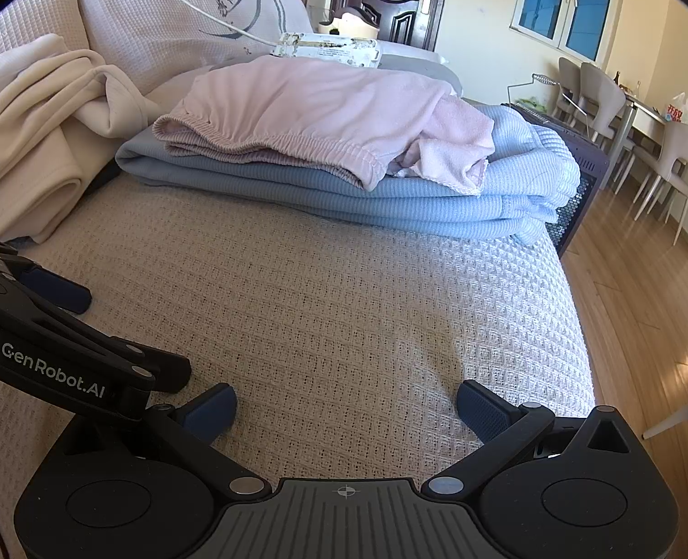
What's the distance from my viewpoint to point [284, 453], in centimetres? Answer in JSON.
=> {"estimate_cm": 12}
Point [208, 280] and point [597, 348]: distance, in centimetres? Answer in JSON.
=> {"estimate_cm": 95}
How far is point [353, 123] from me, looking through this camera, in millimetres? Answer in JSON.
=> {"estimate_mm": 183}
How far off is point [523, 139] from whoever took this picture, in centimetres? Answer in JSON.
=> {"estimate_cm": 20}
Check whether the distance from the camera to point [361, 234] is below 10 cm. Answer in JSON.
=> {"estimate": false}
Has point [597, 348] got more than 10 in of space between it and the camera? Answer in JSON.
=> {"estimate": true}
